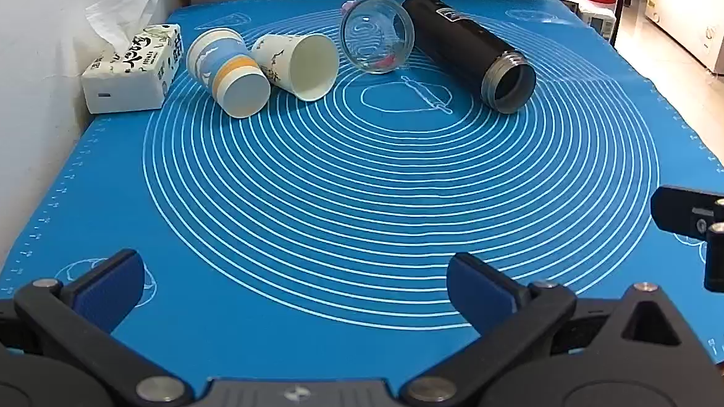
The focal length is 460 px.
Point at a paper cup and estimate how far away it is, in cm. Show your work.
Pixel: (219, 58)
Edge pixels: (210, 90), (250, 54)
Size in the image = √((250 − 210)² + (90 − 54)²) = 54 px
Actual size ≈ 5.6 cm
Depth = focal length × actual size / size in the image = 460 × 5.6 / 54 = 47.7 cm
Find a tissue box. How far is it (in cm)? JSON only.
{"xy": [136, 80], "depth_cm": 47.0}
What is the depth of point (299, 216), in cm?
35.0
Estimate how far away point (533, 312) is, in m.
0.080
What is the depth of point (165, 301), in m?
0.293
